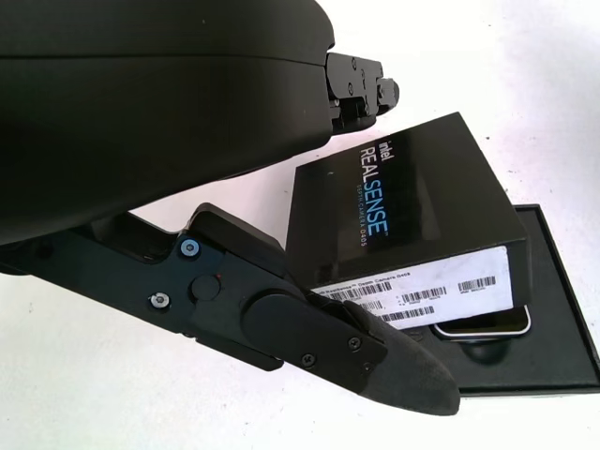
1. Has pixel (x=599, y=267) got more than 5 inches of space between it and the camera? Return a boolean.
true
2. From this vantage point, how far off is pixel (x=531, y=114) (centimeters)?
25.1 centimeters
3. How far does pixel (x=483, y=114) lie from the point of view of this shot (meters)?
0.256 meters
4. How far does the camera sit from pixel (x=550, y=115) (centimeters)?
24.9 centimeters
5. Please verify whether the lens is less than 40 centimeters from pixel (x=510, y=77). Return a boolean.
true
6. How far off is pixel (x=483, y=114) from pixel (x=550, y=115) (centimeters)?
4.3 centimeters
